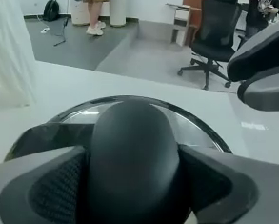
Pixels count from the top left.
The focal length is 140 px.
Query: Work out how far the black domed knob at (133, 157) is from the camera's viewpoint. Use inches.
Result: 3.8 inches.
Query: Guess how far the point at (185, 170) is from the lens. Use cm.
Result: 10.8 centimeters.
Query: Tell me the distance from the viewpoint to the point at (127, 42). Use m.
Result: 1.897 meters.
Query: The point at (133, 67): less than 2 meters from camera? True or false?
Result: True.
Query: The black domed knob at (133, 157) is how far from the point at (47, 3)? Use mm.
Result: 3735 millimeters.
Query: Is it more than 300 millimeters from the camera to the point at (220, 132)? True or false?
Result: False.
